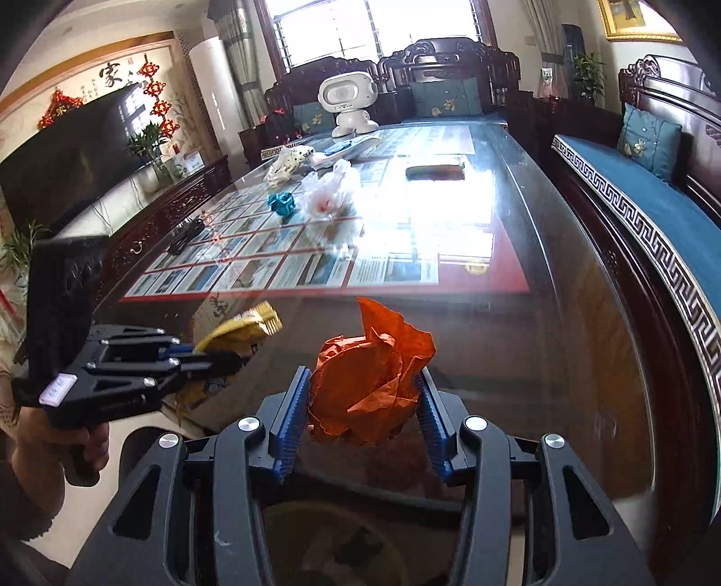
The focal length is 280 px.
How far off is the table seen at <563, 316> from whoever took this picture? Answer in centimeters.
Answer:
20.4 cm
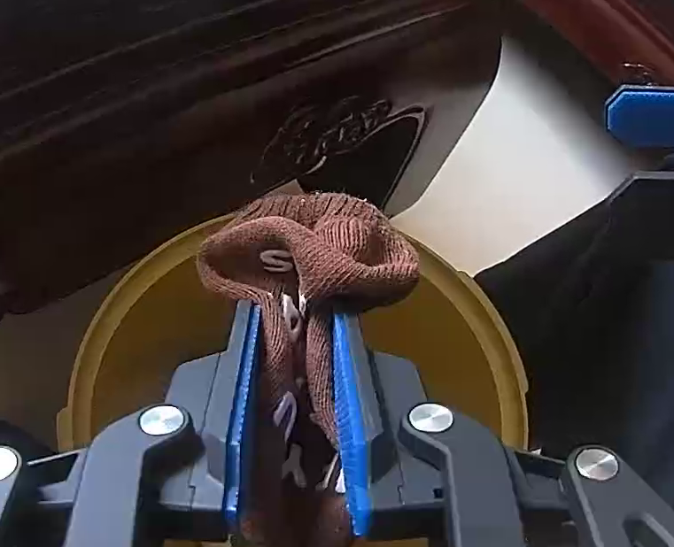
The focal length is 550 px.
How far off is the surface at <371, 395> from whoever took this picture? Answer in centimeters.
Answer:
9.0 cm
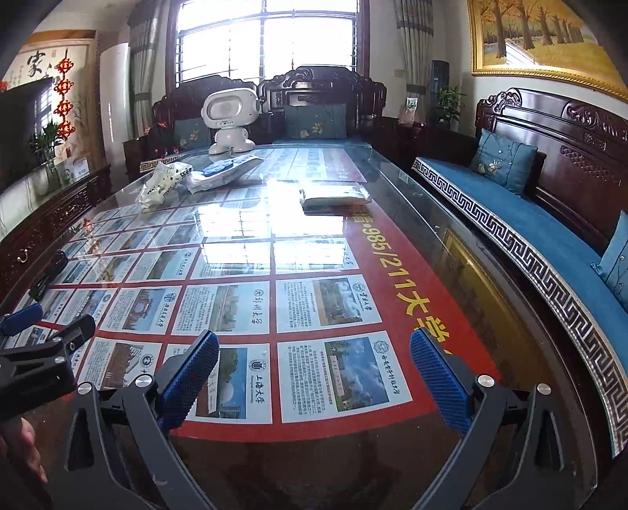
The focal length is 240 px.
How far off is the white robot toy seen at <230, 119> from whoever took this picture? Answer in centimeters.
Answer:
84.1 cm
